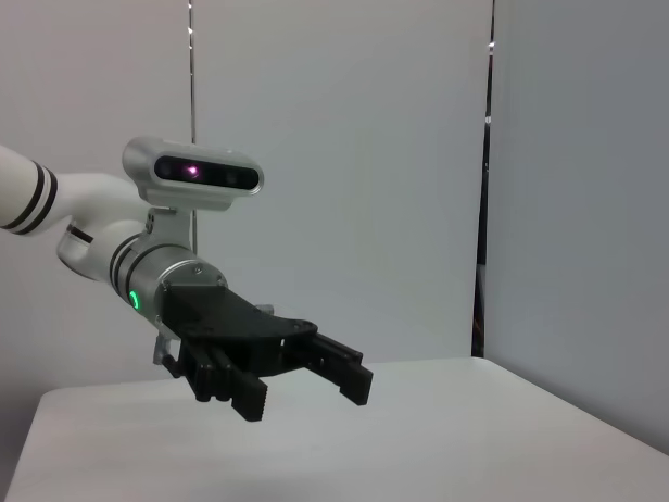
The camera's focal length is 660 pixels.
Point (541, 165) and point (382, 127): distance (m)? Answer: My estimate is 0.208 metres.
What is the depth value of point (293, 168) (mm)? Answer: 842 millimetres from the camera.
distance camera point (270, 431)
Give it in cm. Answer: Looks like 67.8 centimetres.
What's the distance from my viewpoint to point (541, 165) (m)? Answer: Looks like 0.828 metres.
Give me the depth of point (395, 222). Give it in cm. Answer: Depth: 89.9 centimetres.
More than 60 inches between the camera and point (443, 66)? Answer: Nope
